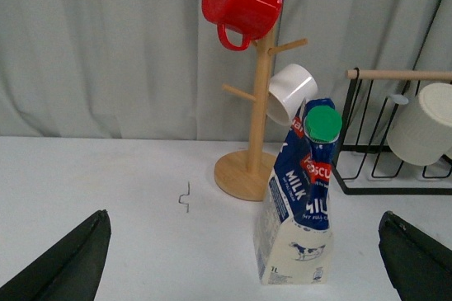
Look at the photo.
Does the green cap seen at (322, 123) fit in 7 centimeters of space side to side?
Yes
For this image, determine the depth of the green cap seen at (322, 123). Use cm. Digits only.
27.8
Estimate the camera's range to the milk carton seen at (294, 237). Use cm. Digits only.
31.8
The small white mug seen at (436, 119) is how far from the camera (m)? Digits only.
0.412
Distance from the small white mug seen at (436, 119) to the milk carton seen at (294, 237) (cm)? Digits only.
25.7
